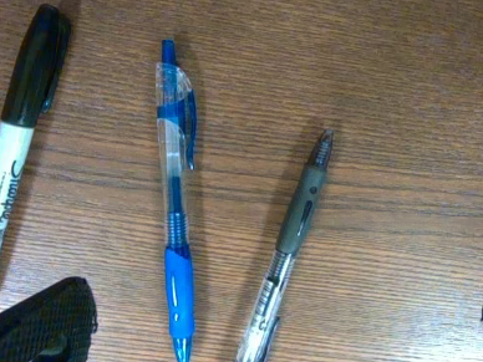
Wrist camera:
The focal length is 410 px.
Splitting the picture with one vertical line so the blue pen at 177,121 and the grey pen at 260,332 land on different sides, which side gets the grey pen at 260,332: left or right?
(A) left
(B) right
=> B
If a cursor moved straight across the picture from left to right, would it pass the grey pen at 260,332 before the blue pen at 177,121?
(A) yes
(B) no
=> B
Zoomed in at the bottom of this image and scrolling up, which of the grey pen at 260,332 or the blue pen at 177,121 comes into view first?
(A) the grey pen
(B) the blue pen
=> A
